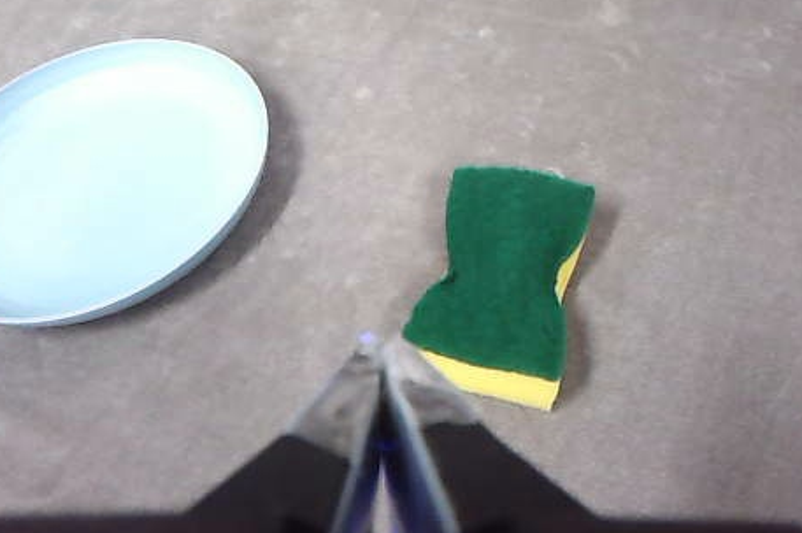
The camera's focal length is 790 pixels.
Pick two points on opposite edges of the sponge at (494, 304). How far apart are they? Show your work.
Real span ≈ 10.4 cm
Edges: (473, 392), (527, 170)
Span in the image = √((527 - 473)² + (392 - 170)²) = 228 px
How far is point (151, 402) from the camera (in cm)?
36.2
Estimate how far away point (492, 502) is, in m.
0.082
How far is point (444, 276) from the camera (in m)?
0.379
